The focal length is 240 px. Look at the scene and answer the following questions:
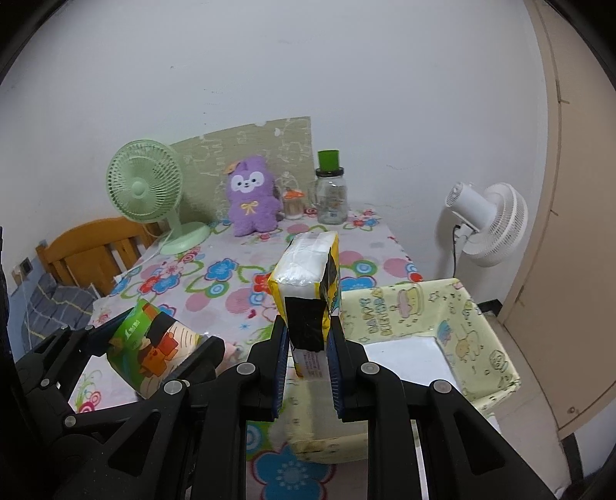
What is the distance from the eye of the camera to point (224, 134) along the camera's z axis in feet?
1.90

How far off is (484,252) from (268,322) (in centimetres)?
62.0

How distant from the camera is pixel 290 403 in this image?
14.9 cm

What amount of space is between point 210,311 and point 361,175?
56.3 cm

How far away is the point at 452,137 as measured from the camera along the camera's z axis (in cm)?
59.1

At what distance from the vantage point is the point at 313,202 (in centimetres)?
70.9

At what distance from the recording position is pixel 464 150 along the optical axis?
2.002 ft

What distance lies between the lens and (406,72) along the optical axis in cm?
48.2

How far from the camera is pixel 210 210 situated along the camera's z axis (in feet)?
2.32

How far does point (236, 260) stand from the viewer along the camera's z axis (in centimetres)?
50.8

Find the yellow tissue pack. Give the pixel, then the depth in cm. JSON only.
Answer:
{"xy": [308, 277], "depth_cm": 9.4}

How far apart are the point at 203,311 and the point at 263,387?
35.2cm

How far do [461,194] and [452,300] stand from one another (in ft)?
1.54

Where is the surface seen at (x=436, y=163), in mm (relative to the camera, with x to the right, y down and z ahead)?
(426, -329, 643)

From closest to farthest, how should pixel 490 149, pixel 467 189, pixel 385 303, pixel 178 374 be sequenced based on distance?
pixel 178 374
pixel 385 303
pixel 467 189
pixel 490 149

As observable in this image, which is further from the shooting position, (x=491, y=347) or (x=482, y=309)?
(x=482, y=309)

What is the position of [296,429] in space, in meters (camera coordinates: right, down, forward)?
(-0.007, 0.113, 0.133)

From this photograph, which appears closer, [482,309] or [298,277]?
[298,277]

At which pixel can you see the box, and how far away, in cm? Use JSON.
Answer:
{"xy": [497, 365], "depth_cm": 14.7}
